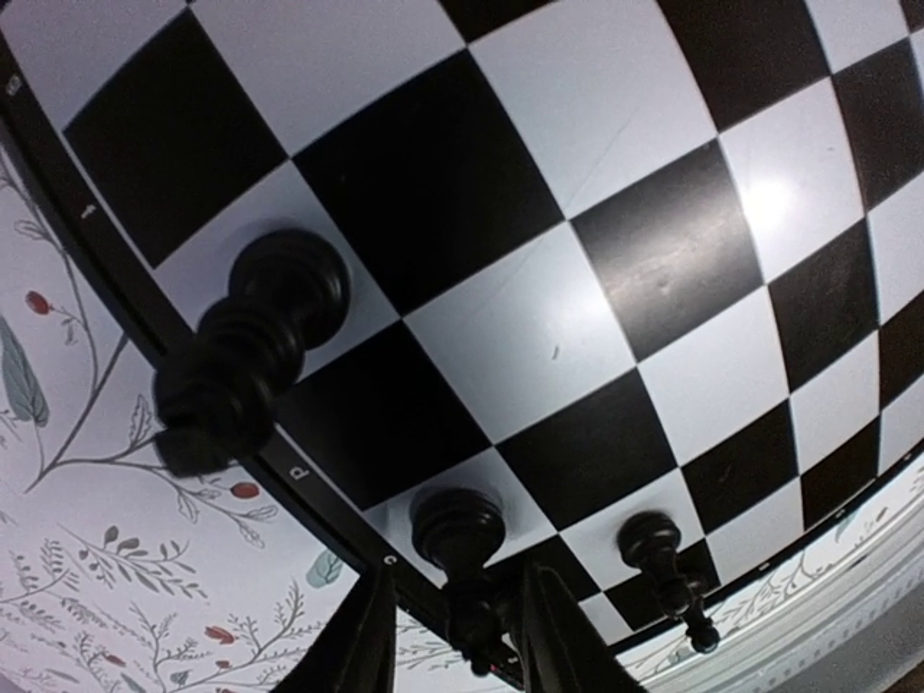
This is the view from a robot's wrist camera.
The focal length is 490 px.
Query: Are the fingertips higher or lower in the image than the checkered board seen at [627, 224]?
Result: In the image, the fingertips appear lower than the checkered board seen at [627, 224].
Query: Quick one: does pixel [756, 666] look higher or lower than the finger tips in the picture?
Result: Pixel [756, 666] is lower in the picture.
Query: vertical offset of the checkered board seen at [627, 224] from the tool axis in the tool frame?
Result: You'd move 0.071 m up.
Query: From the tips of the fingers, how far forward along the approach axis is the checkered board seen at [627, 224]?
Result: Around 0.016 m forward.
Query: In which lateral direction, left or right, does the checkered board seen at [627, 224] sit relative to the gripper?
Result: Right, judging by the image.
